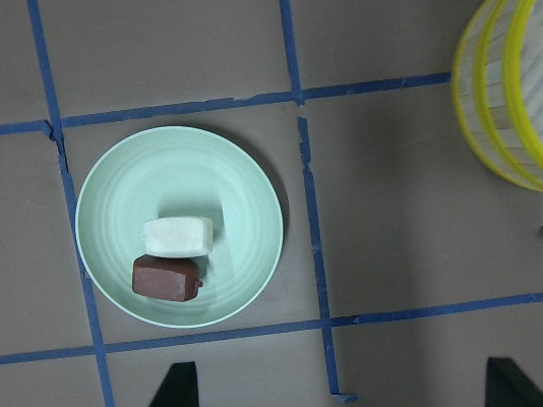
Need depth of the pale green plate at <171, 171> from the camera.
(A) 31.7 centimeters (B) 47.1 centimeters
B

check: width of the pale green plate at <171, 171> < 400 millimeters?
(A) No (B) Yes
B

